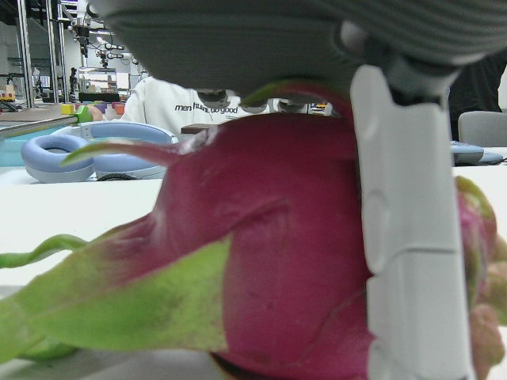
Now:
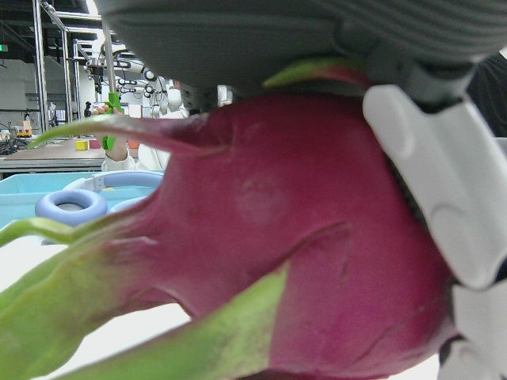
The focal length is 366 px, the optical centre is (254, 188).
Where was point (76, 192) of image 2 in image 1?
[63, 137]
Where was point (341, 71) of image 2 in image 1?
moved
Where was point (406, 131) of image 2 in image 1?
moved
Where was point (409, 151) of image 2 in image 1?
moved
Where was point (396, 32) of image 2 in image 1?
on the gripper
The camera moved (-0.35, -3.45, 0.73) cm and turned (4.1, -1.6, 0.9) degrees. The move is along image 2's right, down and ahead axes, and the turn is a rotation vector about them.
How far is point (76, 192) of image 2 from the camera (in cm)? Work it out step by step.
Match in image 1: (63, 137)
Lens distortion: small
Corrected for the turn = (63, 137) rotated by (-4.1, 1.6, -0.9) degrees = (77, 167)
Disparity in y = 167 - 192 = -25 px
Pixels from centre = 167 - 188 = -21 px
Depth = (focal length × move down - pixels from centre × move ahead) / disparity = (366 × (-3.45) - (-21) × 0.73) / (-25) = (-1262.7 - (-15.33)) / (-25) = -1247.37 / (-25) = 49.9 cm
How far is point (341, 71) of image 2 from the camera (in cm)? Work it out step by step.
Match in image 1: it moved, so can't triangulate
Estimated depth ≈ 8.9 cm
